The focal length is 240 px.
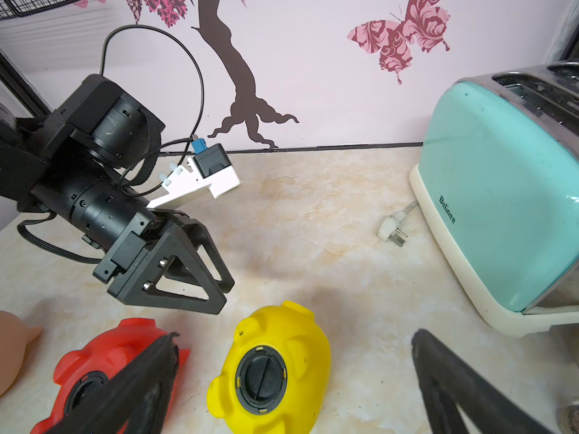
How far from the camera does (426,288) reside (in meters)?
0.333

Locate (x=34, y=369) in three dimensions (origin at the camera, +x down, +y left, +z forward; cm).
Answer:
(20.1, 36.0, 35.6)

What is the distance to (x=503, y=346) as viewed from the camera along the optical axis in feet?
0.907

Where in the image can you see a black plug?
(260, 379)

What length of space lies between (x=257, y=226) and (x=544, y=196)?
0.376 metres

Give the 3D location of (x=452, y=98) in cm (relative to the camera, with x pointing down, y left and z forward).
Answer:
(-14.1, -20.7, 30.0)

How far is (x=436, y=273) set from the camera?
34.2cm

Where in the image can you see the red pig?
(113,342)

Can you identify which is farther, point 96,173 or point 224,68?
point 224,68

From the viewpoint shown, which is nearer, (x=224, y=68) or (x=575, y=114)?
(x=575, y=114)

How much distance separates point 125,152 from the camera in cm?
24.0

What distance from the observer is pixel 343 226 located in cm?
42.4

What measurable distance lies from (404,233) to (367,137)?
29.9cm

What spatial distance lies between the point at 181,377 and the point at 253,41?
21.93 inches

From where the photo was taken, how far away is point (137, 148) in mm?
247

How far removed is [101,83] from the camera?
213 mm

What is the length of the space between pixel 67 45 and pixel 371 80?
0.693 metres

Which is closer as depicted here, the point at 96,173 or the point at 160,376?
the point at 160,376

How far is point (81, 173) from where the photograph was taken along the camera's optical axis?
0.231m
